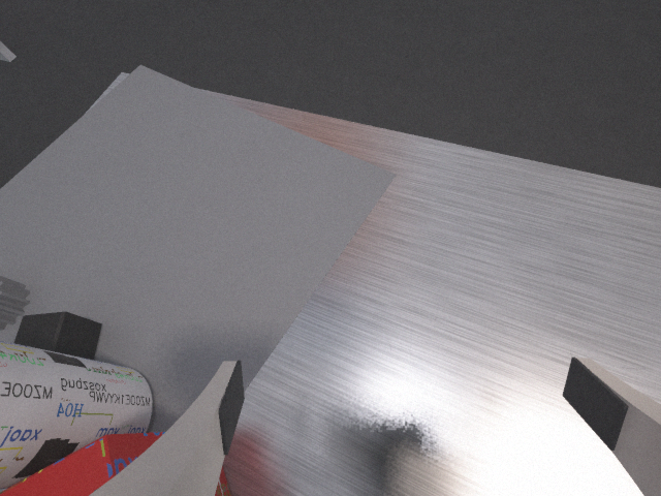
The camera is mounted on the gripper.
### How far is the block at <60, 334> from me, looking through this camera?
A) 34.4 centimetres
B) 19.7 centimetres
B

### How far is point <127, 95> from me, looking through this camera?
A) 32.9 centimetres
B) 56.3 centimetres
A

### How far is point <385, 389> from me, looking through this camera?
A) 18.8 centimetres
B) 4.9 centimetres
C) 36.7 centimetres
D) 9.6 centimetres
A

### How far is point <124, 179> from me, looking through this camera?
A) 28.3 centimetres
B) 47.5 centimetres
A

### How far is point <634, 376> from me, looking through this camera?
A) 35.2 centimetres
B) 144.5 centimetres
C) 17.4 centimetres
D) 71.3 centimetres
C

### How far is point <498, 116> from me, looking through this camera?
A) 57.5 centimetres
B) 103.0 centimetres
B

